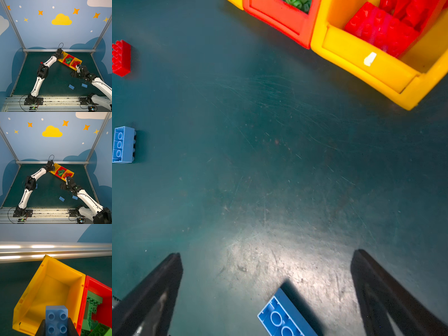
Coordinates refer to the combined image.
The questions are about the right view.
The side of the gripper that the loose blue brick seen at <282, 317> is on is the right.
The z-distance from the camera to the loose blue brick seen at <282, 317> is 20.0 centimeters.
